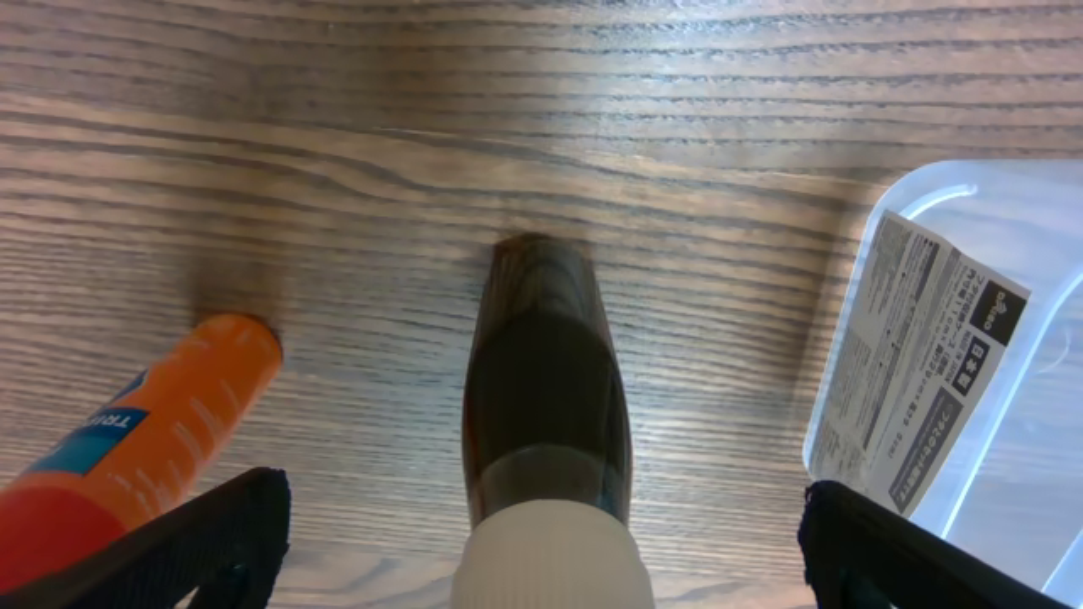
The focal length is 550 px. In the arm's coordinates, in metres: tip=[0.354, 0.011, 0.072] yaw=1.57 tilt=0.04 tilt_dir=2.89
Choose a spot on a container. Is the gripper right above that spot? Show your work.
Container: at (1002, 205)
Going straight down, the gripper lands at: (540, 310)
Gap right in the image ≈ 0.131 m
Gap up in the image ≈ 0.035 m
Image right, in the arm's axes = (cos(yaw), sin(yaw)) = (cos(1.57), sin(1.57)) = (0.001, 1.000)
Image up, in the arm's axes = (-sin(yaw), cos(yaw)) = (-1.000, 0.001)
Move = gap right * image right + gap up * image up = 0.131 * (0.001, 1.000) + 0.035 * (-1.000, 0.001) = (-0.035, 0.131) m
Goal = tip + move = (0.354, 0.011) + (-0.035, 0.131) = (0.319, 0.142) m
Distance to move = sqrt((-0.035)^2 + 0.131^2) = 0.136 m
Lined up (within 0.02 m)? 0.136 >= 0.02, so no
